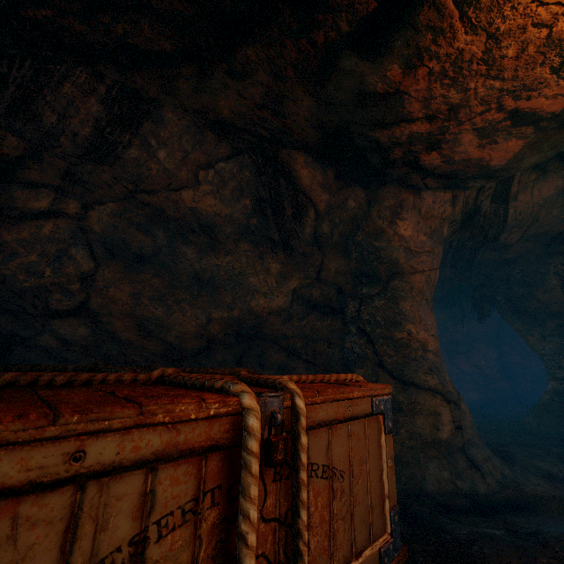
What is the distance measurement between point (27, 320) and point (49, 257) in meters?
0.94

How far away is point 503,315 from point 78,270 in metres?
11.3

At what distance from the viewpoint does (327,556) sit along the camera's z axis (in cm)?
117

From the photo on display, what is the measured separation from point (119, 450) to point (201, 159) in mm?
4479

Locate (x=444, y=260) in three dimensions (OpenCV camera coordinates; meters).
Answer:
(5.39, -0.72, 9.35)

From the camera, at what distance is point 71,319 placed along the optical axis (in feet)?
13.0

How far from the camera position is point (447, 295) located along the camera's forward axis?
13141mm

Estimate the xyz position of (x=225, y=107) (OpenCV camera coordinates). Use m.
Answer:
(-0.79, -2.42, 3.91)

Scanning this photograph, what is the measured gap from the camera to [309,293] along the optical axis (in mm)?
5773

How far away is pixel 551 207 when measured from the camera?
545 cm

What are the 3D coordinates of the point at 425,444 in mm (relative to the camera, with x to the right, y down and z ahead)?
(2236, 2538, 4402)

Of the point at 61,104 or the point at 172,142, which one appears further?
the point at 172,142

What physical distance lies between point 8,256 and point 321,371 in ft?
16.8

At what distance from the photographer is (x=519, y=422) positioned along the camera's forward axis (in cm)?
859

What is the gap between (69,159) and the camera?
147 inches

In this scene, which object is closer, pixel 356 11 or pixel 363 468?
pixel 363 468

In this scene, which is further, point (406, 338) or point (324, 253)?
point (324, 253)

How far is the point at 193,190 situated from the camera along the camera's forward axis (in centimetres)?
461

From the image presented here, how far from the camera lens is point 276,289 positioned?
543 cm

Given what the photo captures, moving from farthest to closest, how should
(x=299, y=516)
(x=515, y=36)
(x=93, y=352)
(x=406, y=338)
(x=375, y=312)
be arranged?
(x=375, y=312) > (x=406, y=338) > (x=93, y=352) > (x=515, y=36) > (x=299, y=516)

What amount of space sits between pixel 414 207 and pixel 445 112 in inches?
76.4

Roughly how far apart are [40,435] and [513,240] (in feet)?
27.2

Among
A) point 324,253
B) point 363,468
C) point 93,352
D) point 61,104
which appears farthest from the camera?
point 324,253
